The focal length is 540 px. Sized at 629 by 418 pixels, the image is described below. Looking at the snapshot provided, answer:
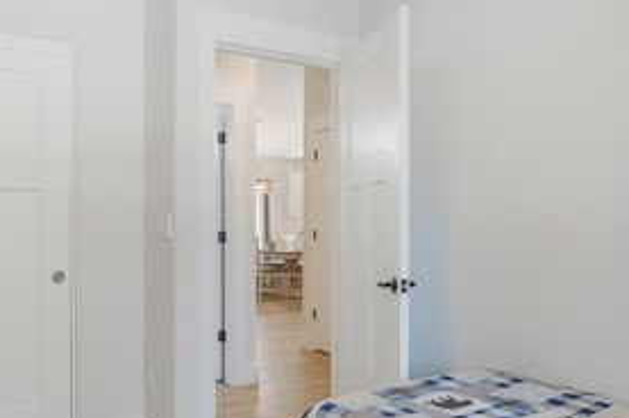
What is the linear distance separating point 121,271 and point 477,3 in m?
2.11

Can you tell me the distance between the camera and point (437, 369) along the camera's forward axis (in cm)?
273

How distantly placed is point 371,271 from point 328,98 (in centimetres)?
277

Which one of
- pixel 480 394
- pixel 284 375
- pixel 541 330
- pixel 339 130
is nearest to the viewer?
pixel 480 394

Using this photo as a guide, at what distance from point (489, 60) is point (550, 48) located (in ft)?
0.86

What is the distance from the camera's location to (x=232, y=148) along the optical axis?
4.04 m

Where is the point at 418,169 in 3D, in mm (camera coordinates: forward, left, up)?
(2851, -476, 190)

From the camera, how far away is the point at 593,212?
2.24m

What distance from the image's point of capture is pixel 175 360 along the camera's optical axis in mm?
2376

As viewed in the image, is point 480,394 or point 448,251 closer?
point 480,394

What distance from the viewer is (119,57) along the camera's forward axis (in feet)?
8.77

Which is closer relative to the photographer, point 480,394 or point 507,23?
point 480,394

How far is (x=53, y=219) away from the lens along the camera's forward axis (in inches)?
96.2

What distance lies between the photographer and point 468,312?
262 cm

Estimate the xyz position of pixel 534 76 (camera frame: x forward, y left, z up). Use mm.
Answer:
(2428, -849, 533)

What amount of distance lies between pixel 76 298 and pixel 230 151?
6.06 ft

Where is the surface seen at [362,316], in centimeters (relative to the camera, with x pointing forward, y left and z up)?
(273, -20, -54)

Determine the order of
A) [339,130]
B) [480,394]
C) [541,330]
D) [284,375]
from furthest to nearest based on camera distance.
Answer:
1. [284,375]
2. [339,130]
3. [541,330]
4. [480,394]

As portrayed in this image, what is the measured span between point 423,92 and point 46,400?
7.87 ft

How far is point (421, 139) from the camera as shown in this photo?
9.34 ft

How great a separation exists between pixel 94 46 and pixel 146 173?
69 cm

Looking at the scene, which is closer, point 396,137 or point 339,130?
point 396,137

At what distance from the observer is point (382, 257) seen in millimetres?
2555
